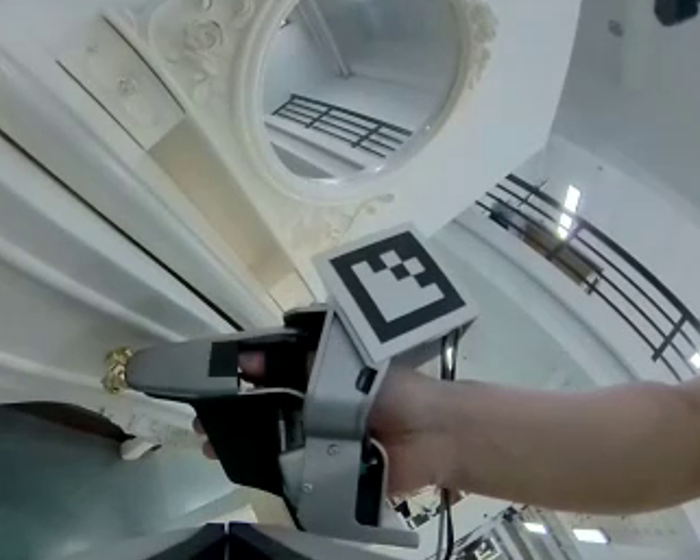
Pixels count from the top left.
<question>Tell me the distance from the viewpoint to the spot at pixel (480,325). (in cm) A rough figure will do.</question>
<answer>357cm.</answer>
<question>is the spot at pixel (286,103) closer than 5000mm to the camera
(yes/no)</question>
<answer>No.</answer>
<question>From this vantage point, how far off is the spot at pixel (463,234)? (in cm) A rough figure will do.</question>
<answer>331cm.</answer>
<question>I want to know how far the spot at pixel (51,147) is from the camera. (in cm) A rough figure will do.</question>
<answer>12cm.</answer>
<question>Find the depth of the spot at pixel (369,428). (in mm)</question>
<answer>157mm.</answer>
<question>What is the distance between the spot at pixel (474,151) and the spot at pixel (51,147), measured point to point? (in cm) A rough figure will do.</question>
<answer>110cm.</answer>
